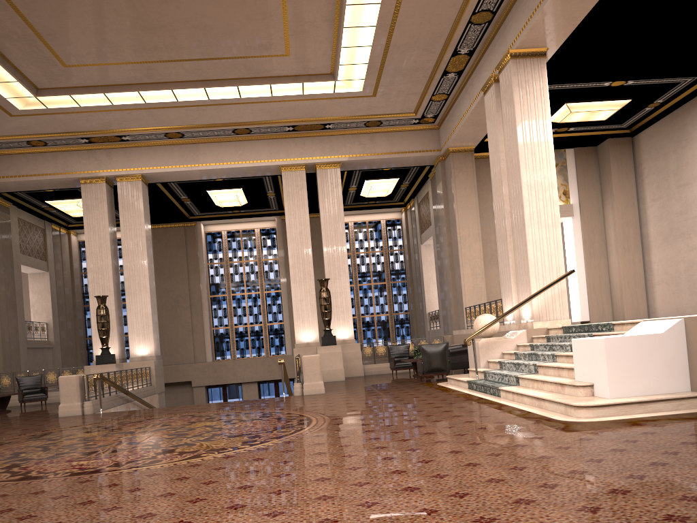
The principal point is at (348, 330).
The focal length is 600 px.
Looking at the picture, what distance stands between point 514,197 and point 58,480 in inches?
384

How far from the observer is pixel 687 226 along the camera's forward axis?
15.6m

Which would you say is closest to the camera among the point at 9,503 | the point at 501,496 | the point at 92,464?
the point at 501,496

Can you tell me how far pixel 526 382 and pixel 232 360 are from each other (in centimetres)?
1676

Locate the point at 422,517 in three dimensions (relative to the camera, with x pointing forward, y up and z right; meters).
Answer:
(3.30, -1.03, 0.41)

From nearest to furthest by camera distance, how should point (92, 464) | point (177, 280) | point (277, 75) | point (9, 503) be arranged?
point (9, 503) < point (92, 464) < point (277, 75) < point (177, 280)

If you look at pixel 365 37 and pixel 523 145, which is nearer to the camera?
pixel 523 145

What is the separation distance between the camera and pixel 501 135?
1261cm

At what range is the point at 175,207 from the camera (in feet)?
71.1

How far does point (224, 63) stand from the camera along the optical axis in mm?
13400

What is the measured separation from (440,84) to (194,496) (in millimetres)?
13378

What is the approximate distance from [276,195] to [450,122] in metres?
7.51

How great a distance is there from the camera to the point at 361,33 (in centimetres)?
1234

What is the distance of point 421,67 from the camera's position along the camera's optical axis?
1411 cm

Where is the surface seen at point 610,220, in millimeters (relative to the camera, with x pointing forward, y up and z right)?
(17886, 3281, 7826)

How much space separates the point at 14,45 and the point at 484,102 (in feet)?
33.0

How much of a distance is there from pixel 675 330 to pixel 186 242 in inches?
808

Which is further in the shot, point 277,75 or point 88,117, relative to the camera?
point 88,117

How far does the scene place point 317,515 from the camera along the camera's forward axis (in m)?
3.51

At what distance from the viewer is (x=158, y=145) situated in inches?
681

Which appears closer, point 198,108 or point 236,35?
point 236,35

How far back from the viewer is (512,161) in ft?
39.0

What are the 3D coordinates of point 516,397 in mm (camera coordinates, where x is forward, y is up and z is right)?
(8166, -912, 2294)
